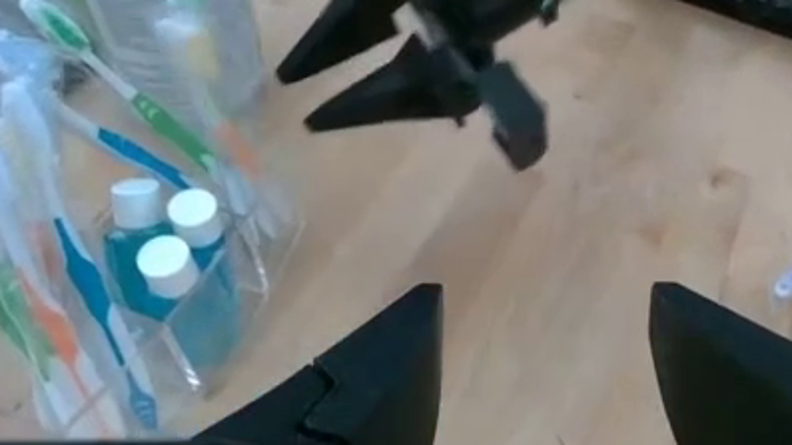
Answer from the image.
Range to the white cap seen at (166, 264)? roughly 29.3 cm
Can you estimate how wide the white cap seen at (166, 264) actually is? roughly 2.1 cm
